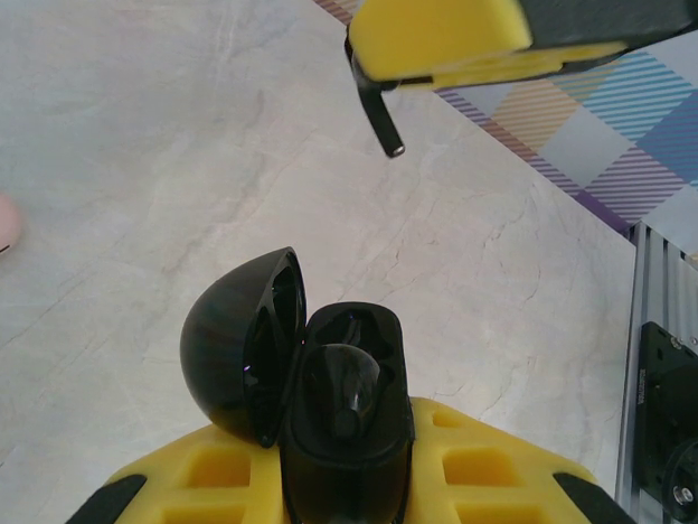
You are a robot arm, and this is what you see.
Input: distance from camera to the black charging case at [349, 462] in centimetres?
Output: 6.0 cm, roughly.
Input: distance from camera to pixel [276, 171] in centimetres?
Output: 39.0 cm, roughly.
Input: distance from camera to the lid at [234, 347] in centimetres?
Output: 6.1 cm, roughly.
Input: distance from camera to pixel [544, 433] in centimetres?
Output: 34.2 cm, roughly.
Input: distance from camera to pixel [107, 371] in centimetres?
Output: 24.4 cm, roughly.
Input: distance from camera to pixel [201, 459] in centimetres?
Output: 6.6 cm, roughly.
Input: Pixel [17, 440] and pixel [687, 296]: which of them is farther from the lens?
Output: Farther: pixel [687, 296]
